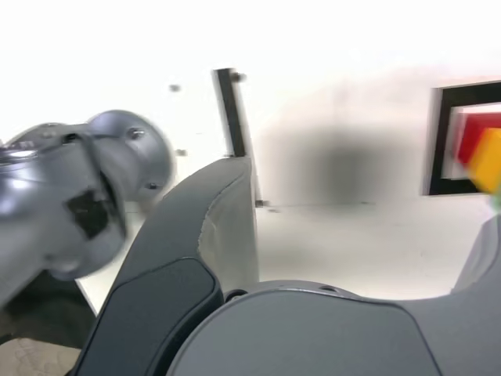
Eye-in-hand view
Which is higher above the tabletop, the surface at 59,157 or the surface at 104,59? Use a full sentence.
The one that's higher is the surface at 59,157.

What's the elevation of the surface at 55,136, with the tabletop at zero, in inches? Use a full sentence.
Measured up from the tabletop, the surface at 55,136 is at 4.0 inches.

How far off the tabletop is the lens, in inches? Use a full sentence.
The camera is 11.3 inches above the tabletop.

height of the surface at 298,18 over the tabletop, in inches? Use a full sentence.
The surface at 298,18 is 0.0 inches above the tabletop.

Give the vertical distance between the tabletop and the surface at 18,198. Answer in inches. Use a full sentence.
Relative to the tabletop, the height of the surface at 18,198 is 5.7 inches.

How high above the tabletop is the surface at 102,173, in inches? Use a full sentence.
Measured up from the tabletop, the surface at 102,173 is at 3.2 inches.

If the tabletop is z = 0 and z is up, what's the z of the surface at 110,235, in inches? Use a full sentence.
The surface at 110,235 is 4.0 inches above the tabletop.

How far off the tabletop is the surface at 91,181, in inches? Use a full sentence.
Measured up from the tabletop, the surface at 91,181 is at 3.9 inches.

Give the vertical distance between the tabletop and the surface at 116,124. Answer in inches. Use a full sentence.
Measured up from the tabletop, the surface at 116,124 is at 0.6 inches.

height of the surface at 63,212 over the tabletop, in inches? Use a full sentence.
The surface at 63,212 is 5.0 inches above the tabletop.

